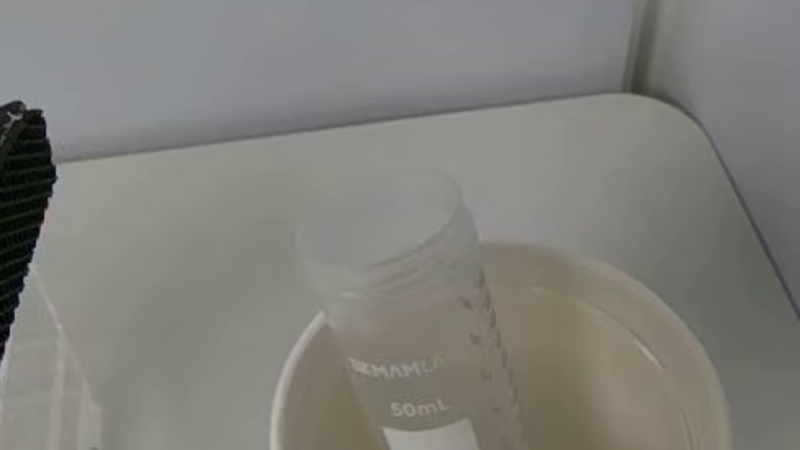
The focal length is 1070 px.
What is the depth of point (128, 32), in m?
0.333
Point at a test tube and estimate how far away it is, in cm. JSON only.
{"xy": [419, 398], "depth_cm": 19.4}
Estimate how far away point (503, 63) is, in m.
0.367
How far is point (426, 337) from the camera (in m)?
0.196
